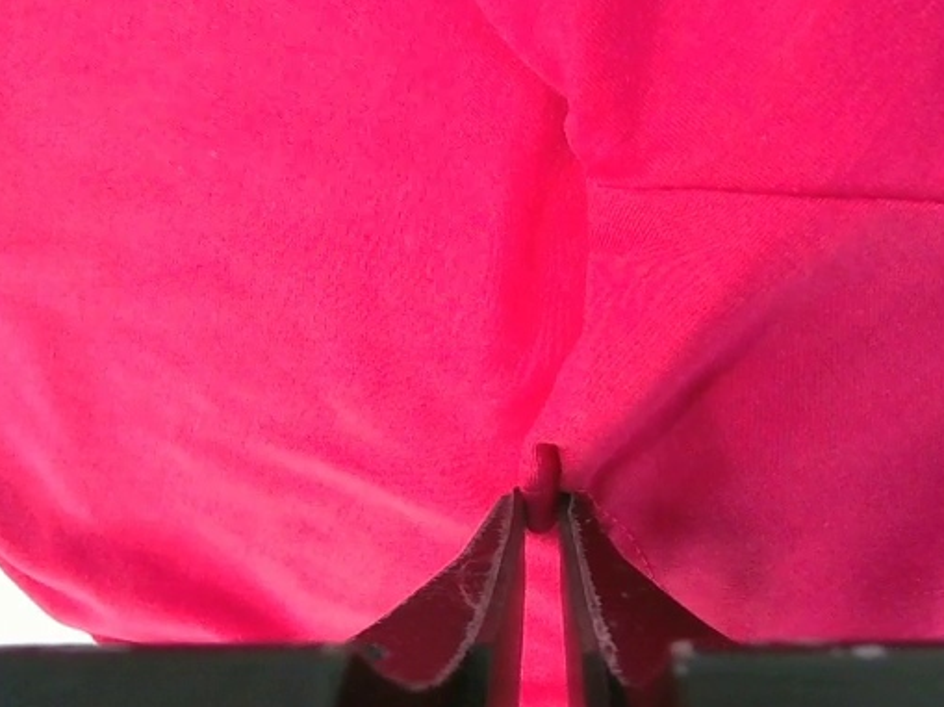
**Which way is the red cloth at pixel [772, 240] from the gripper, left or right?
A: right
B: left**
A: right

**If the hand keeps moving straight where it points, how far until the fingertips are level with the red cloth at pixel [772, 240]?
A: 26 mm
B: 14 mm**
B: 14 mm

